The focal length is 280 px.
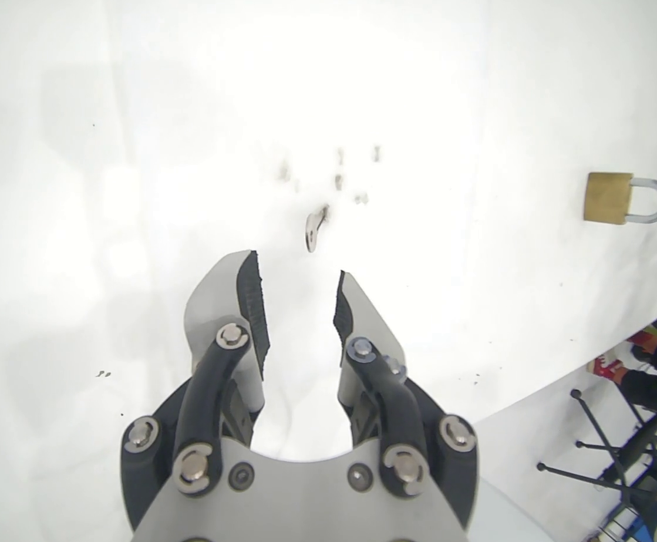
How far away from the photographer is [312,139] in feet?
0.484

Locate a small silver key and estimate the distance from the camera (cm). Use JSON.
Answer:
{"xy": [312, 232], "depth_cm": 16.2}

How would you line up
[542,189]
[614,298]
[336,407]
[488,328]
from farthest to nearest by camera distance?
[614,298] → [488,328] → [542,189] → [336,407]

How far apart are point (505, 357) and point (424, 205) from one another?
0.200 m

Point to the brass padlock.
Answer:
(622, 198)

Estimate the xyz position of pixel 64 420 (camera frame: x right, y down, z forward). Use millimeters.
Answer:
(-146, 83, 135)

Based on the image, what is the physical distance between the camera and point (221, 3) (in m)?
0.115

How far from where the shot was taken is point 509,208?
22.6 cm

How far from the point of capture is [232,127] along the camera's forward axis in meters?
0.131

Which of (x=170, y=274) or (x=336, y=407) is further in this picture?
(x=336, y=407)

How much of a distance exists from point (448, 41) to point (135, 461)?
0.783 feet

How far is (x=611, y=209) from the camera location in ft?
0.819

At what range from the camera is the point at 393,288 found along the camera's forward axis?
0.199m

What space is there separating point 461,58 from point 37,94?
8.63 inches

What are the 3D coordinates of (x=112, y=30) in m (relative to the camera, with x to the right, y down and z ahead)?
(-0.087, -0.098, 0.102)

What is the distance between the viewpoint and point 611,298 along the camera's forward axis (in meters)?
0.346

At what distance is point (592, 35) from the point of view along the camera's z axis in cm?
21.4

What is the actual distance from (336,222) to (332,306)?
5.4 centimetres

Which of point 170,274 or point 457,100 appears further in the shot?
point 457,100
